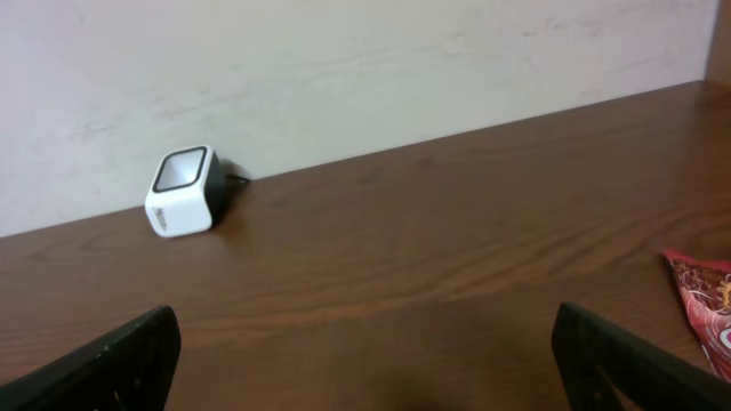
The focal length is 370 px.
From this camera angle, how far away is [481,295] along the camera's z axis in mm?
319

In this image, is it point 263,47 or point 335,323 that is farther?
point 263,47

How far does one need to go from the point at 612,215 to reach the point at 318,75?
1.395ft

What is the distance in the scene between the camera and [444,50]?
0.549 meters

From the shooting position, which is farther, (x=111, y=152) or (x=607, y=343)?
(x=111, y=152)

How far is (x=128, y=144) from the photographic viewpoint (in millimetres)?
608

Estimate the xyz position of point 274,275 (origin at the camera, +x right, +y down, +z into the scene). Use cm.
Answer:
(-9.6, 7.9, 40.8)

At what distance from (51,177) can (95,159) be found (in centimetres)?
9.2

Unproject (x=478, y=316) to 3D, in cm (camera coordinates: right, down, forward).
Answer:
(9.4, 9.2, 30.1)

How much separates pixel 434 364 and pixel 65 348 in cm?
38.1

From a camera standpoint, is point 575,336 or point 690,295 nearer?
point 575,336

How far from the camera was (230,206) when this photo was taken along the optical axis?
588 mm

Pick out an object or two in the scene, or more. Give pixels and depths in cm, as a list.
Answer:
- snack bar (703, 303): 25.6 cm

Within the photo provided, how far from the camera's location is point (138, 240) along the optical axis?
56.0 centimetres

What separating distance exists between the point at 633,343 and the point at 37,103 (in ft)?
2.528

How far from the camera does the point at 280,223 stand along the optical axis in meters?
0.505

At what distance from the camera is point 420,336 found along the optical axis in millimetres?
298

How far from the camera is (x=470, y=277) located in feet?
1.114
